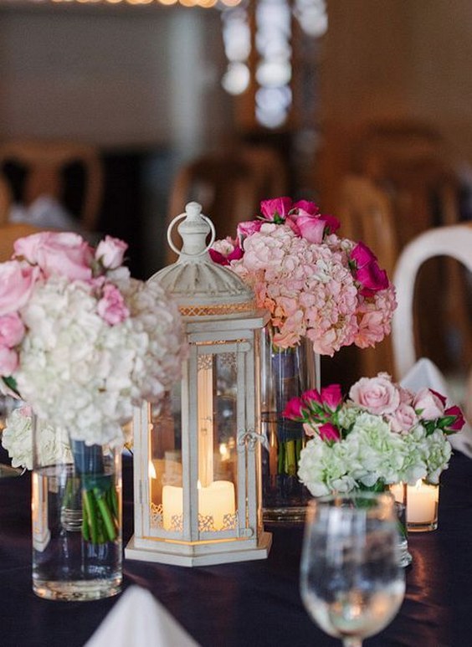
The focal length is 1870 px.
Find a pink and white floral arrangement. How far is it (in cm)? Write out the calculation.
Position in the image: (310, 278)
Edge pixels: (240, 223), (384, 335)
Size in the image = √((384 − 240)² + (335 − 223)²) = 182 px
Physical size ≈ 22.3 cm
Depth = focal length × physical size / size in the image = 1870 × 22.3 / 182 = 229.1 cm
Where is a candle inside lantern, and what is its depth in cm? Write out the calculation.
Position in the image: (207, 503)
Edge pixels: (162, 506), (233, 499)
Size in the image = √((233 − 162)² + (506 − 499)²) = 71 px
Physical size ≈ 8.3 cm
Depth = focal length × physical size / size in the image = 1870 × 8.3 / 71 = 218.6 cm
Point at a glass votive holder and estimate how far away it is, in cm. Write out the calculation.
Position in the image: (422, 506)
Edge pixels: (420, 531), (423, 480)
Size in the image = √((423 − 420)² + (531 − 480)²) = 51 px
Physical size ≈ 6.3 cm
Depth = focal length × physical size / size in the image = 1870 × 6.3 / 51 = 231.0 cm
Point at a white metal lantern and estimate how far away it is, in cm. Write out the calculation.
Position in the image: (202, 421)
Edge pixels: (195, 564), (200, 205)
Size in the image = √((200 − 195)² + (564 − 205)²) = 359 px
Physical size ≈ 41.8 cm
Depth = focal length × physical size / size in the image = 1870 × 41.8 / 359 = 217.7 cm
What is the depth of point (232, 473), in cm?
218.3
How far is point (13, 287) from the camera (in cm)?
192.8
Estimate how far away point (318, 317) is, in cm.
225.7
